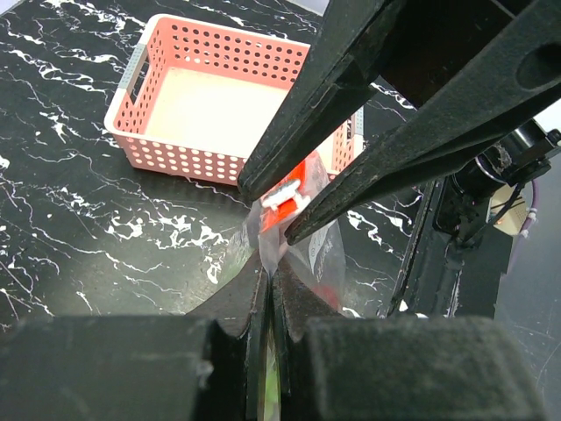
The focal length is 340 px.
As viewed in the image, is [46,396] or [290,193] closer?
[46,396]

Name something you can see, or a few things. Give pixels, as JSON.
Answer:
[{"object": "pink mesh basket", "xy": [175, 158]}]

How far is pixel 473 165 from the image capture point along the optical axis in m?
0.47

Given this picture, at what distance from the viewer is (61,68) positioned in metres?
0.50

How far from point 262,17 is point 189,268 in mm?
481

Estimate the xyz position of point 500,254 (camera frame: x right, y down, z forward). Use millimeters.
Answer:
(316, 58, 475)

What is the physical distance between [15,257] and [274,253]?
15.09 inches

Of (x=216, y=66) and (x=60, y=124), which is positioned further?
(x=216, y=66)

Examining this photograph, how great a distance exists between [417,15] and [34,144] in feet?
1.59

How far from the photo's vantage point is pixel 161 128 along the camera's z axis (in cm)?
47.6

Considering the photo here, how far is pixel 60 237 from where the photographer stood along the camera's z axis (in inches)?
15.51

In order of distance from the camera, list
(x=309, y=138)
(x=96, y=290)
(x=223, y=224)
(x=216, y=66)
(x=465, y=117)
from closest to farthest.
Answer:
(x=465, y=117), (x=309, y=138), (x=96, y=290), (x=223, y=224), (x=216, y=66)

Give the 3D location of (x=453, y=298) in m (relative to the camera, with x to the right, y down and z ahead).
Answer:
(0.230, 0.110, 0.436)

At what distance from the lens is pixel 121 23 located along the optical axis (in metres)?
0.56

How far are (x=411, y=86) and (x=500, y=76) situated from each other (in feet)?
0.20

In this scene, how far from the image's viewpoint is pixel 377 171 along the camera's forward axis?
0.10 m

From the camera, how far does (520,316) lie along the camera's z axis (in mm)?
440

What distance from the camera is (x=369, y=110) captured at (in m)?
0.56
